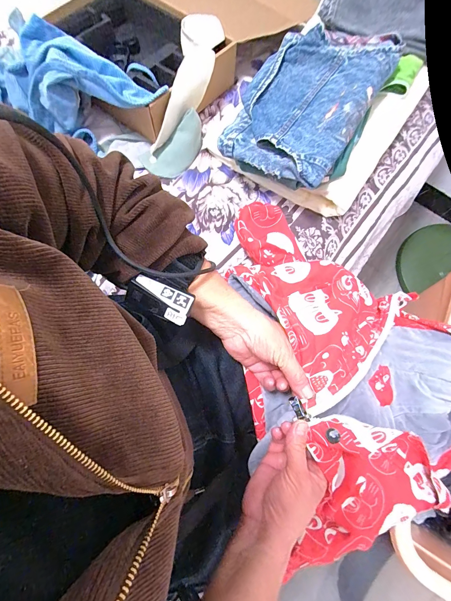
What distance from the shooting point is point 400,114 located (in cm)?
56.2

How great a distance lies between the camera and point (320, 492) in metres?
0.317

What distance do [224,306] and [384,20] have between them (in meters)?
0.684

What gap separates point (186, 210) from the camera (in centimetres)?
31.5

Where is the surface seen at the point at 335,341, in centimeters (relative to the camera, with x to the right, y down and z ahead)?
(14.7, 5.4, 38.3)

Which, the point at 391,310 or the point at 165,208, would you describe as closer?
the point at 165,208

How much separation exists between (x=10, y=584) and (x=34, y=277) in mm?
148

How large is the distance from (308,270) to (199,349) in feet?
0.638

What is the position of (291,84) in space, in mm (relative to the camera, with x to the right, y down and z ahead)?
(120, -391, 519)

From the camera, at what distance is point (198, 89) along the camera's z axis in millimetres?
571

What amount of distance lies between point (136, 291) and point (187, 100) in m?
0.464

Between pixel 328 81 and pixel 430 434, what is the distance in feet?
2.179

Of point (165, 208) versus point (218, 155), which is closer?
point (165, 208)

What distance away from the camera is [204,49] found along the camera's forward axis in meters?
0.606

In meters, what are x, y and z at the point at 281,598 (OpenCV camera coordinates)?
(0.166, 0.888, 0.855)

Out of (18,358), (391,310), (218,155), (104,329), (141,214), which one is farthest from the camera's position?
(218,155)

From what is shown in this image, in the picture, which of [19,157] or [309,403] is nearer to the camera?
[19,157]

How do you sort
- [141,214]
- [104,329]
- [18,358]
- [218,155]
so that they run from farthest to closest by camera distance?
1. [218,155]
2. [141,214]
3. [104,329]
4. [18,358]

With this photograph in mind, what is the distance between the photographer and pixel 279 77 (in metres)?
0.526

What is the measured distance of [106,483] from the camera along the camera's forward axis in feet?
0.498

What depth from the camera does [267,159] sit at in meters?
0.492

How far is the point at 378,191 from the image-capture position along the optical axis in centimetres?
57.5
